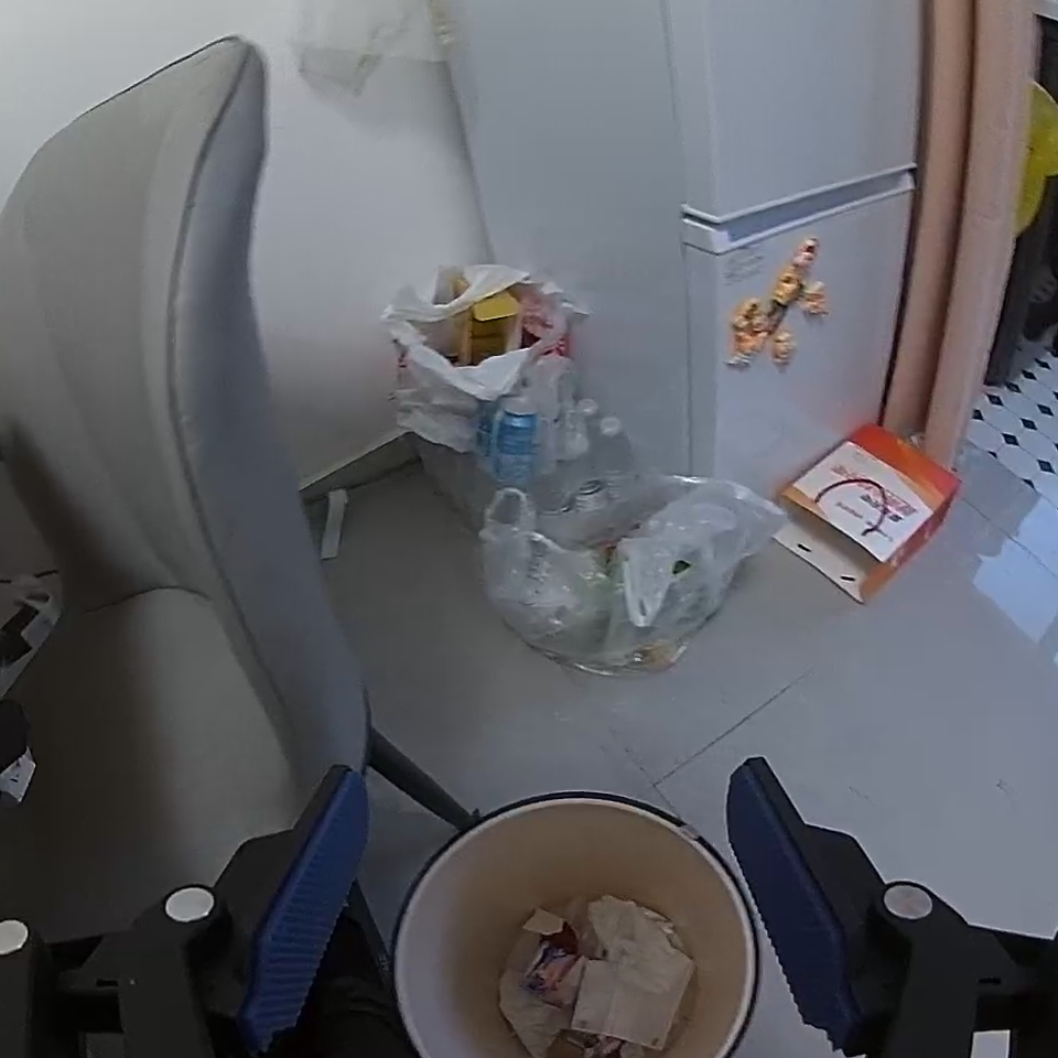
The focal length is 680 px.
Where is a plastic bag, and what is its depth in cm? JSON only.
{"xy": [621, 596], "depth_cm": 86.0}
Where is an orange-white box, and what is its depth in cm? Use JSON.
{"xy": [877, 497], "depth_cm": 97.5}
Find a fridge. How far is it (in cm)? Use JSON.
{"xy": [688, 29], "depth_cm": 46.6}
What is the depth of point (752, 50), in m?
0.49
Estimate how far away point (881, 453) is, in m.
1.03
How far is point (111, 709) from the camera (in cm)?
53.5
